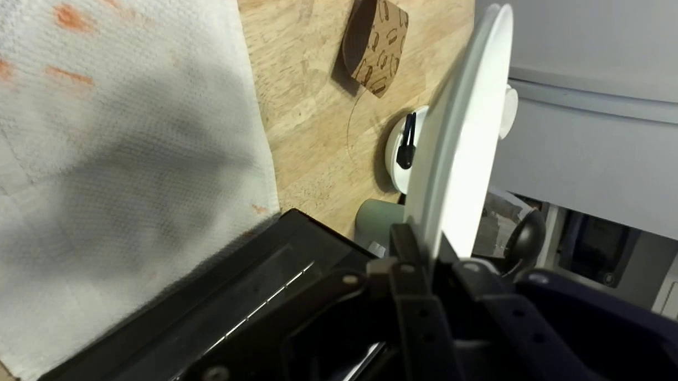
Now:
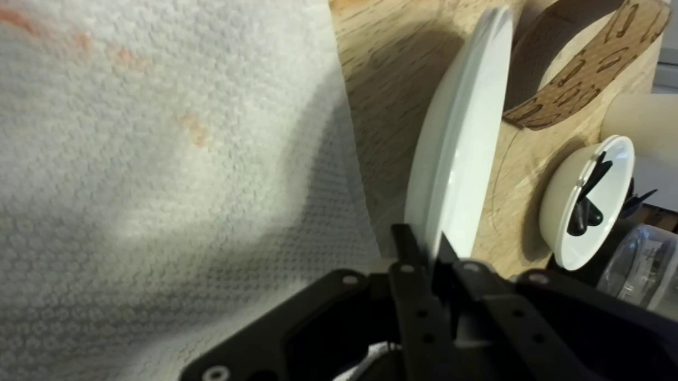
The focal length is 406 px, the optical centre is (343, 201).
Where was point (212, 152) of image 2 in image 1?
[180, 71]
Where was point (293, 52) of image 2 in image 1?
[220, 28]
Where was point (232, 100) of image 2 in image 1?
[191, 47]
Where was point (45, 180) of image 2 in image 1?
[113, 68]
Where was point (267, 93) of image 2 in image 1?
[207, 46]
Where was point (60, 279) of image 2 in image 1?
[113, 116]
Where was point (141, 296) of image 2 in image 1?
[145, 135]
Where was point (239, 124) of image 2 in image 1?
[194, 59]
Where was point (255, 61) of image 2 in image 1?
[202, 30]
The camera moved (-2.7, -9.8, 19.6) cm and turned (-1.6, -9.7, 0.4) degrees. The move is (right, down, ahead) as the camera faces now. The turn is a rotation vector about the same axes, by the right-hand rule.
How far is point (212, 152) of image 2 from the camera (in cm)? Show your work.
Same point in image 1: (180, 71)
Lens distortion: small
Without the rotation = (180, 71) rotated by (1.6, 9.7, -0.4) degrees = (253, 66)
Shift in y = 66 - 152 = -86 px
Pixels from centre = 66 - 201 = -135 px
Depth = (focal length × move down - pixels from centre × move ahead) / shift = (406 × (-9.8) - (-135) × 19.6) / (-86) = (-3978.8 - (-2646)) / (-86) = -1332.8 / (-86) = 15.5 cm
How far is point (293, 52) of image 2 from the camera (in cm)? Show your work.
Same point in image 1: (220, 28)
Lens distortion: small
Without the rotation = (220, 28) rotated by (1.6, 9.7, -0.4) degrees = (290, 22)
Shift in y = 22 - 52 = -30 px
Pixels from centre = 22 - 201 = -179 px
Depth = (focal length × move down - pixels from centre × move ahead) / shift = (406 × (-9.8) - (-179) × 19.6) / (-30) = (-3978.8 - (-3508.4)) / (-30) = -470.4 / (-30) = 15.7 cm
